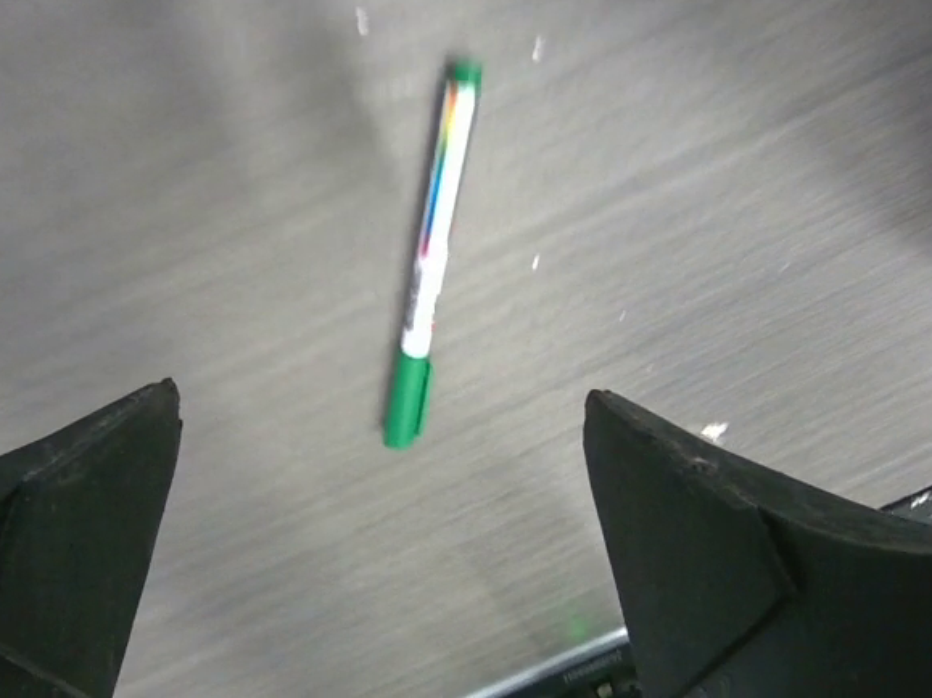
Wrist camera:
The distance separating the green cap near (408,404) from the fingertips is 118 mm.
